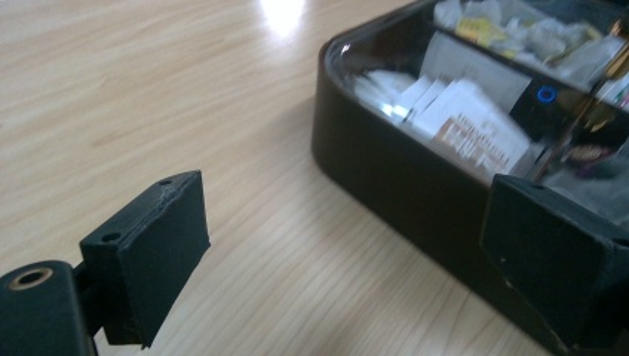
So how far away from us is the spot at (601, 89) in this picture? Its depth is about 18.8 cm.
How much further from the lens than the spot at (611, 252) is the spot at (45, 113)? The spot at (45, 113) sits 16.0 cm further back.
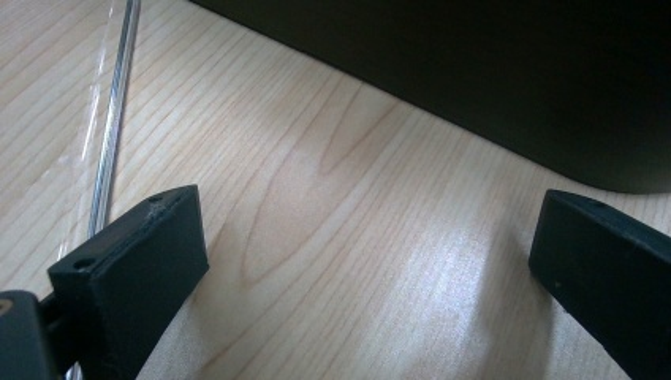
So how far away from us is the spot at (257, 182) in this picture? Its depth is about 10.5 cm.
